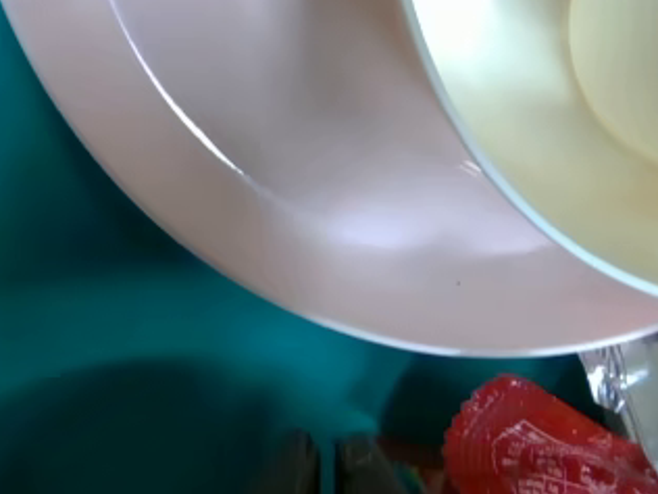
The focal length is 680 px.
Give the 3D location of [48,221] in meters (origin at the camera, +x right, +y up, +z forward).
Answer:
(-0.055, 0.005, 0.133)

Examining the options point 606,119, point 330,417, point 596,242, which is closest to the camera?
point 596,242

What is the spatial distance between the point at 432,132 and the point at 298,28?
33 millimetres

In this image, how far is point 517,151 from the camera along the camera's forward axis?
0.132 m

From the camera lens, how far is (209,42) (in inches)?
4.93

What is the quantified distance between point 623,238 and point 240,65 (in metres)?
0.074

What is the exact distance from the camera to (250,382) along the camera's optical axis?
14.4 cm

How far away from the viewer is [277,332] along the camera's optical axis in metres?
0.143

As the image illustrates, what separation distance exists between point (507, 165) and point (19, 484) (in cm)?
11.9

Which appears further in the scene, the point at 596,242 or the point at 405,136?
the point at 405,136

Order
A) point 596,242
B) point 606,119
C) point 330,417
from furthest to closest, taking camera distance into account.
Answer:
point 330,417 → point 606,119 → point 596,242

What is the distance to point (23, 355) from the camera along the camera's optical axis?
13.8 cm

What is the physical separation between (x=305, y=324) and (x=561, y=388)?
5.8 centimetres

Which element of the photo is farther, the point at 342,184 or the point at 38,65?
the point at 342,184

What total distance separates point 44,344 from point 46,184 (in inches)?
1.29

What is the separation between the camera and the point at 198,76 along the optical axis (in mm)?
126

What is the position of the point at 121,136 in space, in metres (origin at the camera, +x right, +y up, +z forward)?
(-0.036, 0.019, 0.116)

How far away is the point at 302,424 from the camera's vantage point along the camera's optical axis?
148mm

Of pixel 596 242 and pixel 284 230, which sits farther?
pixel 284 230

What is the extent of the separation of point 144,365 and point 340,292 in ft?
0.153

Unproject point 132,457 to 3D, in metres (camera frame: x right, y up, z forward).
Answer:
(-0.042, -0.044, 0.145)

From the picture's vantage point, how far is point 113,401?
5.58 inches

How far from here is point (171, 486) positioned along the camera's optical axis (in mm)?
147
